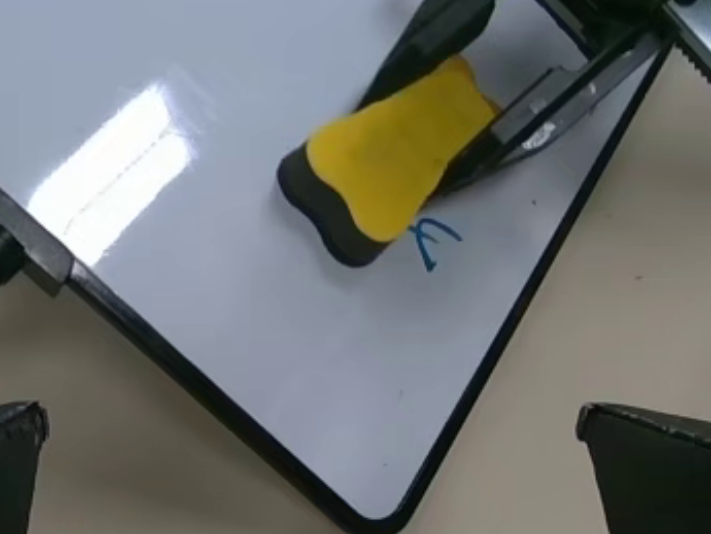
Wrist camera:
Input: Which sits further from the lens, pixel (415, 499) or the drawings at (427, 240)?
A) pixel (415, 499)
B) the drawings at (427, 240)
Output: B)
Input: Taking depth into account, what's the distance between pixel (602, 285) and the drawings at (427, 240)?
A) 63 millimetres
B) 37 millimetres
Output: A)
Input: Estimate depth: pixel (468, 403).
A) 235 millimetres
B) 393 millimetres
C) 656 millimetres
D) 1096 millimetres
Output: A)
